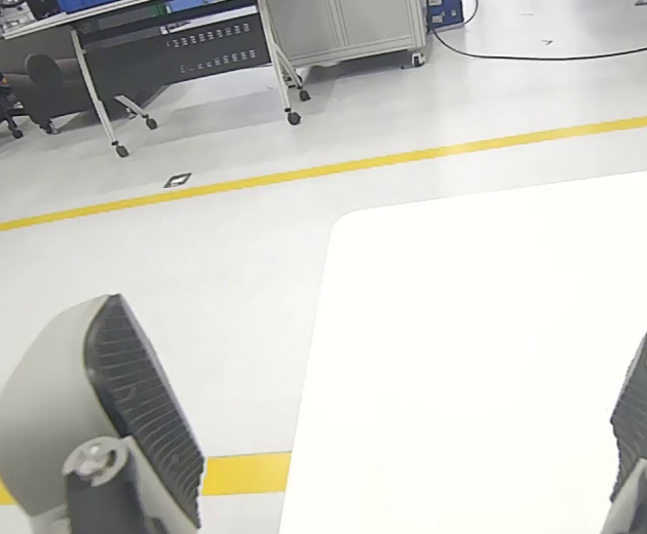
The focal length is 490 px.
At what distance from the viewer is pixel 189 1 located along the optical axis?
102.88 inches

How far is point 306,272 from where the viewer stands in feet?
5.279

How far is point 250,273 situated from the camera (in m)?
1.691

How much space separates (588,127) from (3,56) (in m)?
3.274

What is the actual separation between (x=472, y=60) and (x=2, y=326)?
2519 mm

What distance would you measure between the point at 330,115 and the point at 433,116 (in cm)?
55.1

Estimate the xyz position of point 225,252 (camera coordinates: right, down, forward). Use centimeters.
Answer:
(-34.2, -5.0, 182.6)

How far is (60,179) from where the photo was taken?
9.171 feet

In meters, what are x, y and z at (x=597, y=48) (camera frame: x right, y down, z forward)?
(1.436, -1.169, 2.479)

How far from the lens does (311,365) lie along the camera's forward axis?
1.263 feet

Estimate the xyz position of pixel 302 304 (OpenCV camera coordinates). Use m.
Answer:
(-0.061, 0.112, 1.497)

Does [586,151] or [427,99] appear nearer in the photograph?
[586,151]

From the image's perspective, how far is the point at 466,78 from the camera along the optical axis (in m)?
2.547

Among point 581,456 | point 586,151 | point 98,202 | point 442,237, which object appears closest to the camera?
point 581,456

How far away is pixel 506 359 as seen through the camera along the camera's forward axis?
0.336 meters

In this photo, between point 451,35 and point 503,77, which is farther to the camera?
point 451,35

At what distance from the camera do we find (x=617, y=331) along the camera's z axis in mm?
324

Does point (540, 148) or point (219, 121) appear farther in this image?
point (219, 121)

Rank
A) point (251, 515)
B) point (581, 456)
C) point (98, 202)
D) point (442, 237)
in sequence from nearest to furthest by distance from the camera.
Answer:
point (581, 456) < point (442, 237) < point (251, 515) < point (98, 202)

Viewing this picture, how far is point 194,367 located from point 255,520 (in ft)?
1.764

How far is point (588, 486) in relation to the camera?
25.3 cm

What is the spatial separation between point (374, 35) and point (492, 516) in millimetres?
2907

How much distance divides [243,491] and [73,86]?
297.8 centimetres
